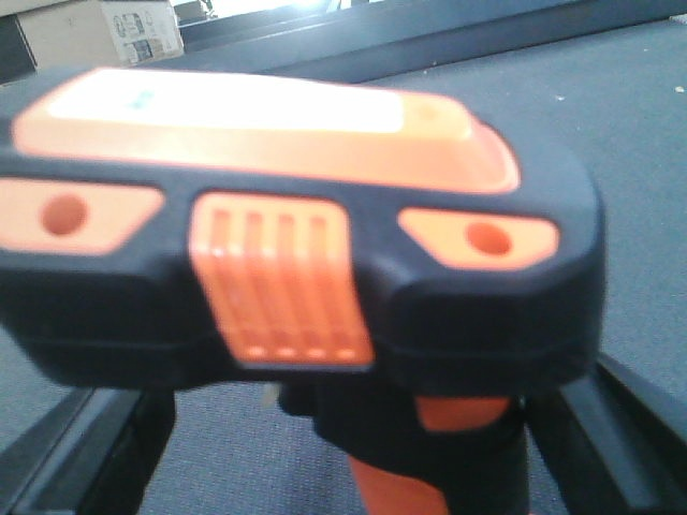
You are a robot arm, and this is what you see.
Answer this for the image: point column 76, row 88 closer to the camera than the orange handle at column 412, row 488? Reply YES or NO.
YES
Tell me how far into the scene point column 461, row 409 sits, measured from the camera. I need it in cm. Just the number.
8.0
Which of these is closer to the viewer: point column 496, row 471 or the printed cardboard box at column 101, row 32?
point column 496, row 471
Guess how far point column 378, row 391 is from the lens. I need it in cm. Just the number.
8.0
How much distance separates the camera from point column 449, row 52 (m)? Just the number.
0.637
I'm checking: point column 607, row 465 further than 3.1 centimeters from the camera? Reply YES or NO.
YES
